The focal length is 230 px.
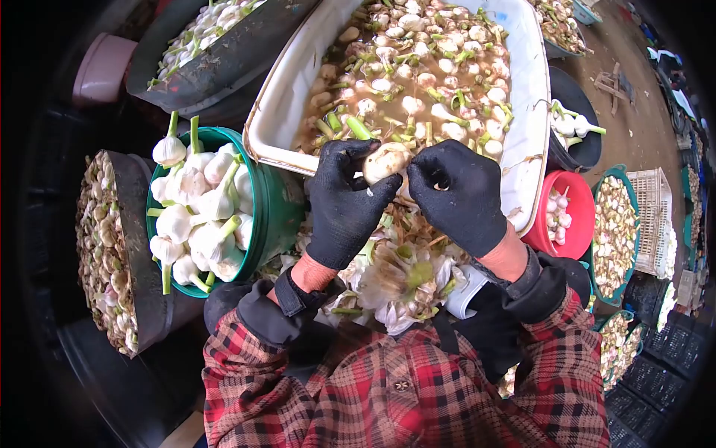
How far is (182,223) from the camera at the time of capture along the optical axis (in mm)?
263

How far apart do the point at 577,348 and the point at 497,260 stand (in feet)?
0.482

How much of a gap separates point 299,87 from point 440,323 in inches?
21.41

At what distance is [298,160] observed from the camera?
31.3 centimetres

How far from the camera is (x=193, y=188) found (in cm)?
25.7

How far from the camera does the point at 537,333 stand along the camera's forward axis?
20.6 centimetres

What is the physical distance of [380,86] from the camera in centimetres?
42.1

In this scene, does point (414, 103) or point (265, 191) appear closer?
point (265, 191)

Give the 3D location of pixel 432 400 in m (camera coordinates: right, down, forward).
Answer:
(0.060, 0.174, 0.183)

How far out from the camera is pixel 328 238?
0.206m

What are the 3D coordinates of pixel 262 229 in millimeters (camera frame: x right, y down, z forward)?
(-171, -2, 323)

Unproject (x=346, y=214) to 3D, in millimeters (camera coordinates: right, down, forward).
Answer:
(-24, -15, 203)

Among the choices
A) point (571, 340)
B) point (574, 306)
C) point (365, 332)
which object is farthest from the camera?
point (365, 332)

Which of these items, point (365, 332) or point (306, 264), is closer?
point (306, 264)

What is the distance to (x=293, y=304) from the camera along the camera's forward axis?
0.207 meters

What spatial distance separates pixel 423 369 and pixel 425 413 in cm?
5.5

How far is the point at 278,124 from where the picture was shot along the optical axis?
34.9 cm

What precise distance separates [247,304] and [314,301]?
0.241 ft

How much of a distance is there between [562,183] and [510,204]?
412 millimetres

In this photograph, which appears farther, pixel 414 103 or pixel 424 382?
pixel 414 103

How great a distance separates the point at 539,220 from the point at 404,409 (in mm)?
514

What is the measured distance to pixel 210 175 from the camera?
269mm

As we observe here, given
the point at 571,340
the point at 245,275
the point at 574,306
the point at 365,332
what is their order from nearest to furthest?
the point at 571,340, the point at 574,306, the point at 245,275, the point at 365,332
